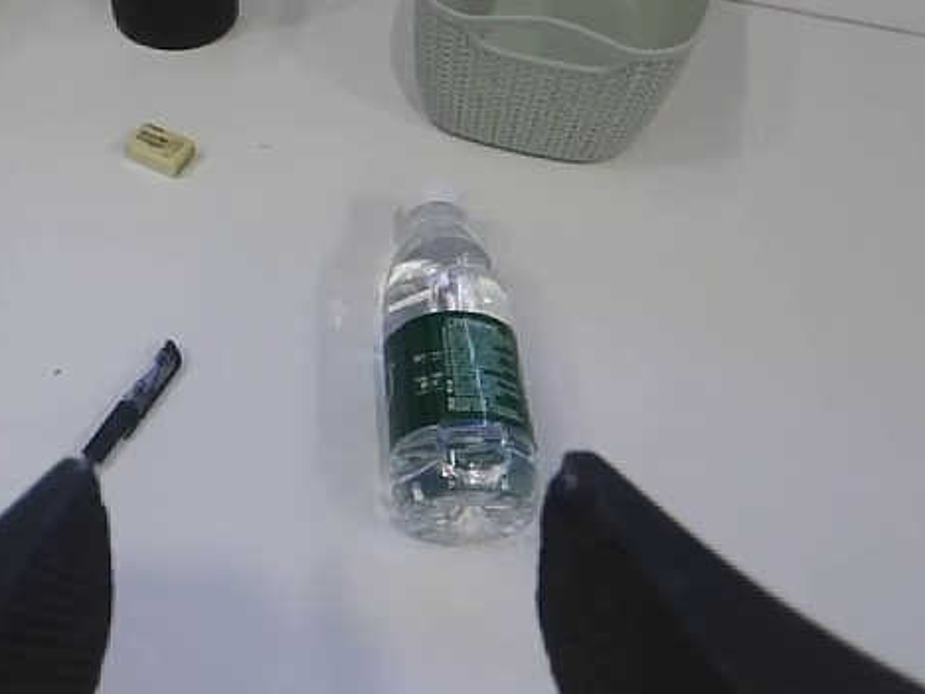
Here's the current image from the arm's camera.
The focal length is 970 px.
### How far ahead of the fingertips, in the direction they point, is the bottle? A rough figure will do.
0.22 meters

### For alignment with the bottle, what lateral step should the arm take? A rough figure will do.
right: 0.06 meters

